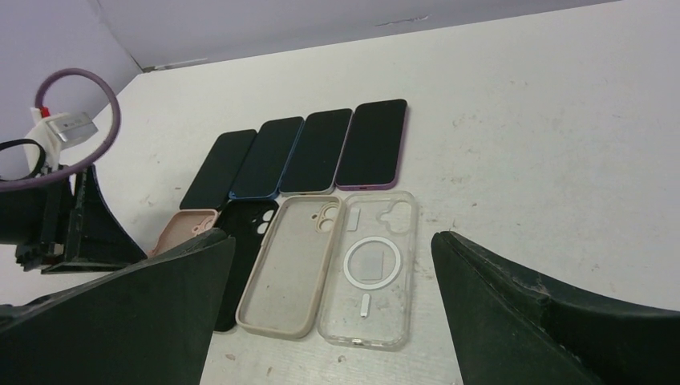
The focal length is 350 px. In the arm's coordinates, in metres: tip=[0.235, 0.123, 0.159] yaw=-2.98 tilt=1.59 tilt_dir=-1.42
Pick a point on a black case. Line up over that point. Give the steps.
Black case: at (239, 220)
Where the gripper would land: (398, 350)
Gap right in the image ≈ -0.169 m
Gap up in the image ≈ 0.159 m
Image right, in the arm's axes = (cos(yaw), sin(yaw)) = (cos(-2.98), sin(-2.98)) = (-0.987, -0.161)
Image up, in the arm's axes = (-sin(yaw), cos(yaw)) = (0.161, -0.987)
Move = gap right × image right + gap up × image up = -0.169 × (-0.987, -0.161) + 0.159 × (0.161, -0.987) = (0.192, -0.130) m
Target = tip + move = (0.235, 0.123) + (0.192, -0.130) = (0.427, -0.007) m
Distance to move = √(0.192² + (-0.130)²) = 0.232 m
Lined up before moving (within 0.02 m)? 0.232 ≥ 0.02, so no
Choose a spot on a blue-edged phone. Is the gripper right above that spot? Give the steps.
Blue-edged phone: at (263, 168)
Where the gripper would land: (398, 350)
Gap right in the image ≈ -0.148 m
Gap up in the image ≈ 0.238 m
Image right, in the arm's axes = (cos(yaw), sin(yaw)) = (cos(-2.98), sin(-2.98)) = (-0.987, -0.161)
Image up, in the arm's axes = (-sin(yaw), cos(yaw)) = (0.161, -0.987)
Move = gap right × image right + gap up × image up = -0.148 × (-0.987, -0.161) + 0.238 × (0.161, -0.987) = (0.184, -0.211) m
Target = tip + move = (0.235, 0.123) + (0.184, -0.211) = (0.419, -0.088) m
Distance to move = √(0.184² + (-0.211)²) = 0.280 m
Lined up (within 0.02 m)? 0.280 ≥ 0.02, so no
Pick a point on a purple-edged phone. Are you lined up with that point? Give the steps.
Purple-edged phone: at (369, 160)
Where the gripper would land: (398, 350)
Gap right in the image ≈ -0.008 m
Gap up in the image ≈ 0.208 m
Image right, in the arm's axes = (cos(yaw), sin(yaw)) = (cos(-2.98), sin(-2.98)) = (-0.987, -0.161)
Image up, in the arm's axes = (-sin(yaw), cos(yaw)) = (0.161, -0.987)
Move = gap right × image right + gap up × image up = -0.008 × (-0.987, -0.161) + 0.208 × (0.161, -0.987) = (0.041, -0.204) m
Target = tip + move = (0.235, 0.123) + (0.041, -0.204) = (0.276, -0.081) m
Distance to move = √(0.041² + (-0.204)²) = 0.208 m
Lined up (within 0.02 m)? 0.208 ≥ 0.02, so no
